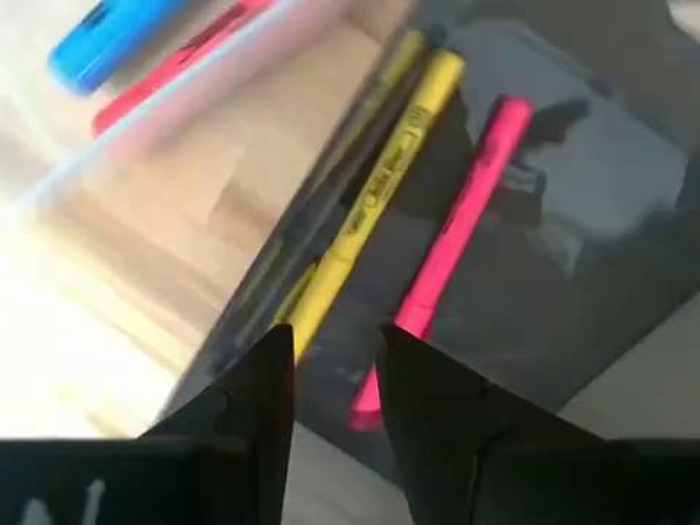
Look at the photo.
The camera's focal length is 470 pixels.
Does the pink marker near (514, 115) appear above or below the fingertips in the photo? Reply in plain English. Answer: The pink marker near (514, 115) appears above the fingertips in the photo.
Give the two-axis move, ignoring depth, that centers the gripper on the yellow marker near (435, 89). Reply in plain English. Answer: Move 35 mm right and 57 mm up to align with the yellow marker near (435, 89).
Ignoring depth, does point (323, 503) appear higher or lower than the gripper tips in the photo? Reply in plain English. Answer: In the photo, point (323, 503) appears lower than the gripper tips.
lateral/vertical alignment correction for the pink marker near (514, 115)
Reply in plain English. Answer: Roughly 61 mm right and 49 mm up.
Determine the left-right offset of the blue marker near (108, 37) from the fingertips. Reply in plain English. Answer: About 71 mm left.
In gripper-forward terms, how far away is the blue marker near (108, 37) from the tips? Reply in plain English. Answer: Close to 72 mm.
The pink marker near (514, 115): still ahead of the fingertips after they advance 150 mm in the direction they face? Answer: no
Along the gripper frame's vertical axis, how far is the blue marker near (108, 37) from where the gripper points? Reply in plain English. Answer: 74 mm up.
